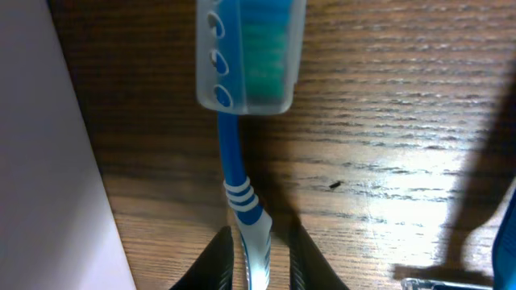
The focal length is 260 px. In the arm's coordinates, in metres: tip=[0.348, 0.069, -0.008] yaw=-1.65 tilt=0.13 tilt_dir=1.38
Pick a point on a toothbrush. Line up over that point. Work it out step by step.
Toothbrush: at (250, 29)
Going straight down, the gripper lands at: (255, 239)
Error right in the image ≈ -0.002 m
Error up in the image ≈ 0.070 m
Image right, in the arm's axes = (cos(yaw), sin(yaw)) = (cos(-1.65), sin(-1.65)) = (-0.079, -0.997)
Image up, in the arm's axes = (-sin(yaw), cos(yaw)) = (0.997, -0.079)
Move = error right * image right + error up * image up = -0.002 * (-0.079, -0.997) + 0.070 * (0.997, -0.079) = (0.070, -0.004) m
Target = tip + move = (0.348, 0.069) + (0.070, -0.004) = (0.418, 0.065) m
Distance to move = sqrt(0.070^2 + (-0.004)^2) = 0.070 m
Lined up before moving (within 0.02 m)? 0.070 >= 0.02, so no
